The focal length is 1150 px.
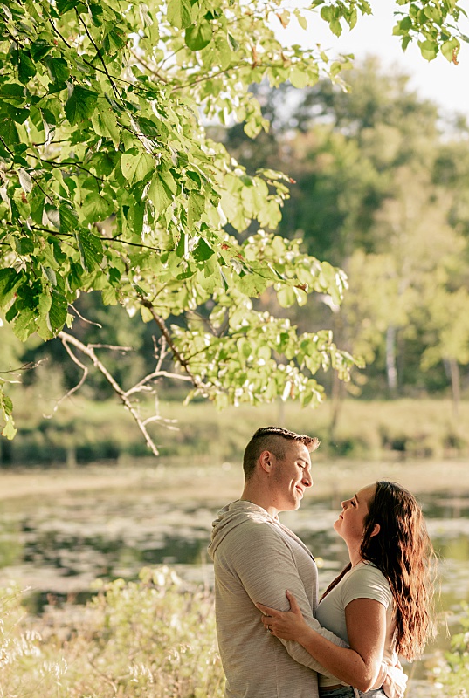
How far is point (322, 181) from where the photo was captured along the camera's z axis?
47.4 m

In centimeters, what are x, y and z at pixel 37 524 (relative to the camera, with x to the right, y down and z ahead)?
(-369, 331, 2173)

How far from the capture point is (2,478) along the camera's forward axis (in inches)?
1203

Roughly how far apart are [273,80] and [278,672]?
423 cm

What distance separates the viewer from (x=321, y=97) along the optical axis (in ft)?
183

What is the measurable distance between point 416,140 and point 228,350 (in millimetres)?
43764

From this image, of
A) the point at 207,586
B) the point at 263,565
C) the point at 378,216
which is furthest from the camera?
the point at 378,216

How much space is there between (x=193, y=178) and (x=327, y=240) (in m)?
45.1

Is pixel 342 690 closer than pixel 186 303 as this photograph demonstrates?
Yes

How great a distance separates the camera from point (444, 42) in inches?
194

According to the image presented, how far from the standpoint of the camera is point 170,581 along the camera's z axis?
9.32 metres

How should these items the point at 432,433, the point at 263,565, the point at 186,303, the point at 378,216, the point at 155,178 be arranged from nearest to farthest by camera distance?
the point at 155,178, the point at 263,565, the point at 186,303, the point at 432,433, the point at 378,216

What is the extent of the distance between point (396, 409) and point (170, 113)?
3855 centimetres

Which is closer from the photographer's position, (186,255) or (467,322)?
(186,255)

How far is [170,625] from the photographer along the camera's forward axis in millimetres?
8476

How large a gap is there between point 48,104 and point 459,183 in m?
46.9

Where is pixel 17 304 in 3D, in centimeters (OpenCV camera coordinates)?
(-60, -12, 324)

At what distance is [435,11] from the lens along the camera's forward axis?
495 centimetres

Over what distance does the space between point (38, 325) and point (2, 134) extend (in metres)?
0.54

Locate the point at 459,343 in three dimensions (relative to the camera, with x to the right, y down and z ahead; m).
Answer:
(8.58, -0.21, 43.17)

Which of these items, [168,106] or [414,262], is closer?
[168,106]

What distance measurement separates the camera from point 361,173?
156ft

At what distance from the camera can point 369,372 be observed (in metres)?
48.9
